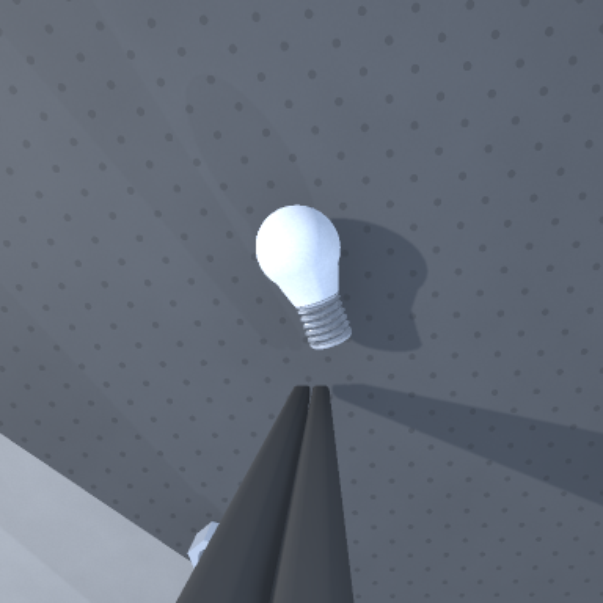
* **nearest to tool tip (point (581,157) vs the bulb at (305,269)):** The bulb at (305,269).
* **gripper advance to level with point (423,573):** 0.5 centimeters.
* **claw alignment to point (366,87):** 1.7 centimeters to the right, 9.2 centimeters up.
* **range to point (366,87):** 9.8 centimeters.
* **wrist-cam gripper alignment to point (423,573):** 4.4 centimeters to the right, 8.8 centimeters down.
